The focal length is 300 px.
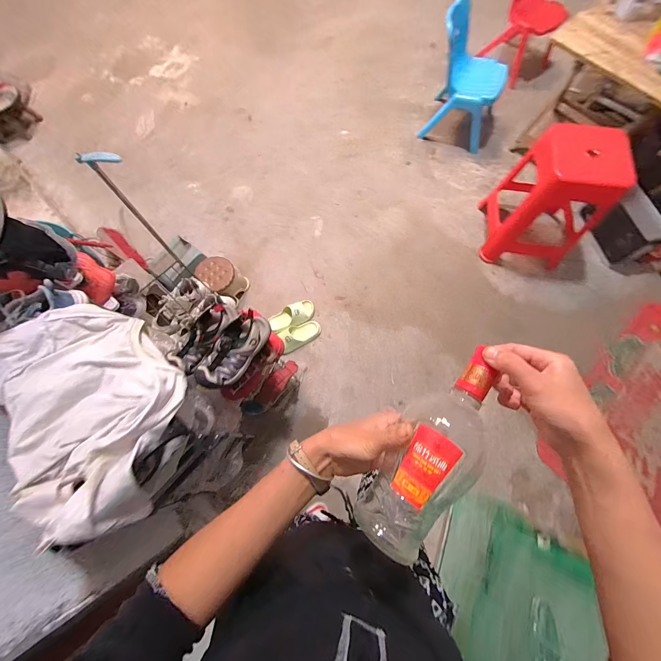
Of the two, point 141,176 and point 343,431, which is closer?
point 343,431

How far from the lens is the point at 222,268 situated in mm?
1347

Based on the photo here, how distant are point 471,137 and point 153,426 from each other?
199.7 cm

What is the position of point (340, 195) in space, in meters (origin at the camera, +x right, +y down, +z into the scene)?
(0.053, -0.730, 1.599)

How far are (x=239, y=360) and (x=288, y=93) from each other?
1.830 meters

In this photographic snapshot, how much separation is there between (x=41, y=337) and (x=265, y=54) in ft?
7.218

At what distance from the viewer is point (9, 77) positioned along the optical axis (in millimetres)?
1517

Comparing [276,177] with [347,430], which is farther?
[276,177]

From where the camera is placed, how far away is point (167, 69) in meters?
1.744

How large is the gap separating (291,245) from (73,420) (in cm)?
116.2

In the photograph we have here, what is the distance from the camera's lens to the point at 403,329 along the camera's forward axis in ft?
4.597

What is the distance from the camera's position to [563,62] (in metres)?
1.736

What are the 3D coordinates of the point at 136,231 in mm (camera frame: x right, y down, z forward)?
(-951, -485, 1448)

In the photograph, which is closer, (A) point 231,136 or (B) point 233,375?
(B) point 233,375

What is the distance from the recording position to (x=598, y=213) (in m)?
1.213

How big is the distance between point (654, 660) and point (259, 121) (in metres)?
2.219

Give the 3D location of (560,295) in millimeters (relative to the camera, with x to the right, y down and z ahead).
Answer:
(1171, -179, 1504)

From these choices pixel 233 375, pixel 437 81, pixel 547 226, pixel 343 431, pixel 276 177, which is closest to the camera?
pixel 343 431

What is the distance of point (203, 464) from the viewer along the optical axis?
82.4cm

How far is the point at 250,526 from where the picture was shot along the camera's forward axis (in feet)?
0.959

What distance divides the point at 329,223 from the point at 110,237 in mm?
1056

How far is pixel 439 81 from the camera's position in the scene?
187.8cm

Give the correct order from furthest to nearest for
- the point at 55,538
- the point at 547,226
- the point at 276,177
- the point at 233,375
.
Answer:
the point at 276,177 → the point at 547,226 → the point at 233,375 → the point at 55,538
